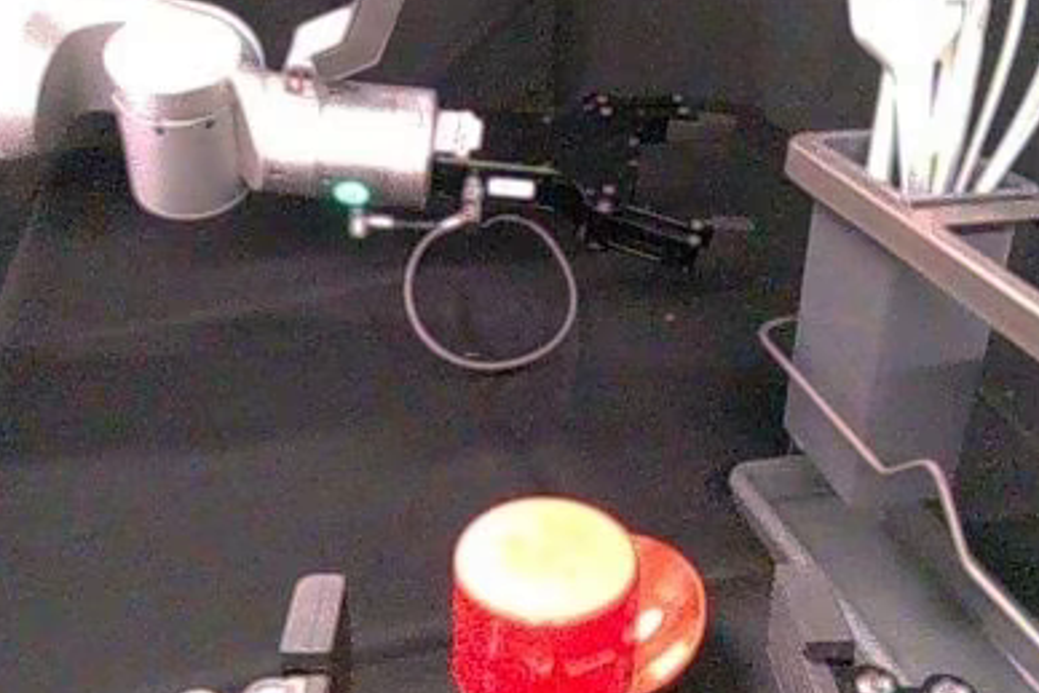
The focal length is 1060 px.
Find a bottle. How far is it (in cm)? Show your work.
Position in the image: (547, 568)
Endpoints: (453, 669), (630, 672)
Apparent span = sqrt((630 - 453)**2 + (672 - 669)**2) = 177 px
Real span ~ 2.7 cm
Depth = focal length * real span / apparent span = 1060 * 2.7 / 177 = 16.2 cm
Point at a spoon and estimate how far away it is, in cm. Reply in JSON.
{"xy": [670, 589], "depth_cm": 36.3}
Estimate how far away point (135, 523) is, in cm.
43.1
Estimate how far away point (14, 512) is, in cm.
43.2
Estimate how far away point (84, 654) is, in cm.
36.8
